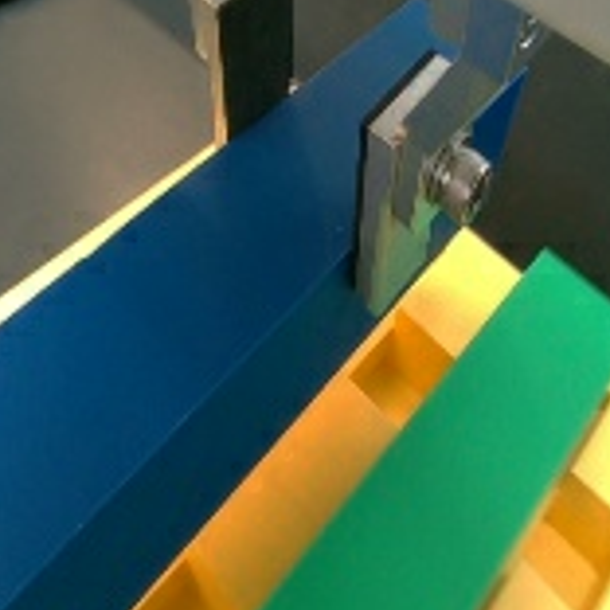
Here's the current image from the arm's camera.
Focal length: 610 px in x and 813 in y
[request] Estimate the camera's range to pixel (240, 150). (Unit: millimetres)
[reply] Approx. 142 millimetres.
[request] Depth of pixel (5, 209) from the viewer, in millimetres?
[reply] Approx. 310 millimetres.
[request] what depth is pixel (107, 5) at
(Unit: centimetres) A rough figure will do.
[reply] Approx. 41 centimetres.
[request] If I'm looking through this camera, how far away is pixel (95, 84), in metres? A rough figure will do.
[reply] Approx. 0.37 metres.
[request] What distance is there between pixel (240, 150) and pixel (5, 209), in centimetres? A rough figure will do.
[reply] Approx. 22 centimetres.
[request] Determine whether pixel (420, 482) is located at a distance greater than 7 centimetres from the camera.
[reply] Yes.
